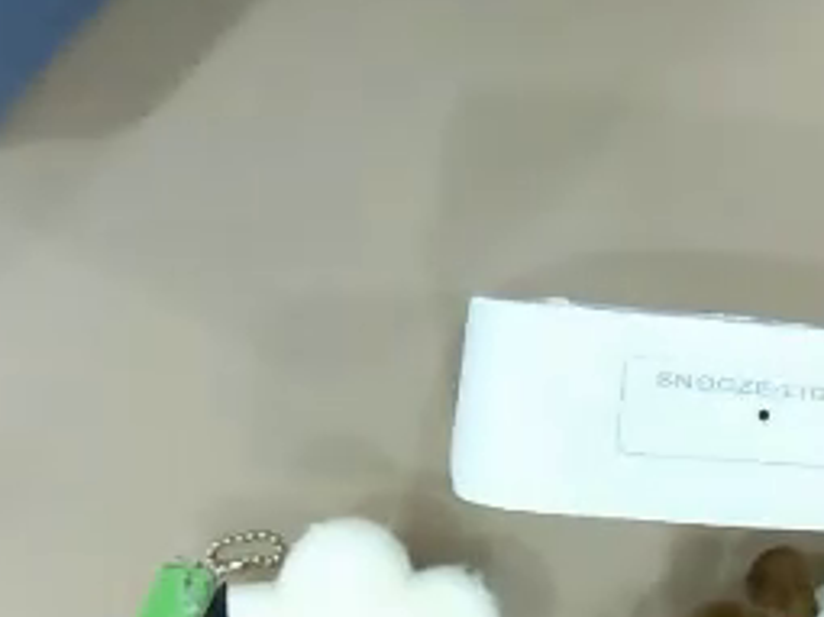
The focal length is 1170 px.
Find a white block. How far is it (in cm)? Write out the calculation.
Location: (599, 415)
Endpoints: (722, 524), (740, 318)
Size in the image = √((740 - 722)² + (524 - 318)²) = 207 px
Actual size ≈ 4.7 cm
Distance from the camera = focal length · actual size / size in the image = 1170 · 4.7 / 207 = 26.6 cm
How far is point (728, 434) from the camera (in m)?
0.26
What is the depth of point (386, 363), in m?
0.33
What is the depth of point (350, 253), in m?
0.32
